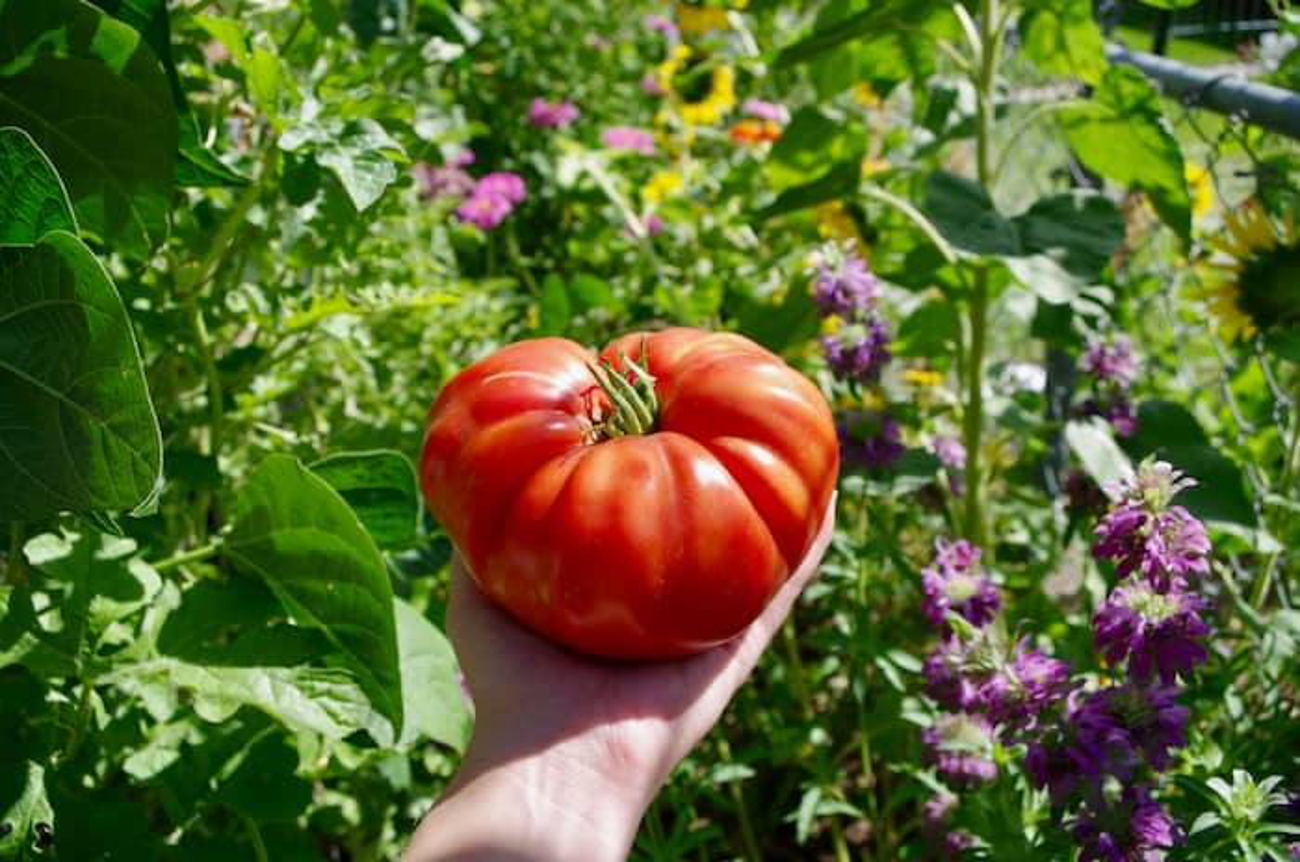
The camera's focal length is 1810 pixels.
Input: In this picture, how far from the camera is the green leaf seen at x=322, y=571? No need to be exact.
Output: Somewhere near 611 mm.
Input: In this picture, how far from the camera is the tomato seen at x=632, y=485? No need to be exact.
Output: Somewhere near 573 mm.
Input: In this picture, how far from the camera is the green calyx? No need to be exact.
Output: Somewhere near 613 mm.
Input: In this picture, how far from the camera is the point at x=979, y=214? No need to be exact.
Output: Somewhere near 772 mm.
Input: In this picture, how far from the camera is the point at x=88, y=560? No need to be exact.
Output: Somewhere near 603 mm.
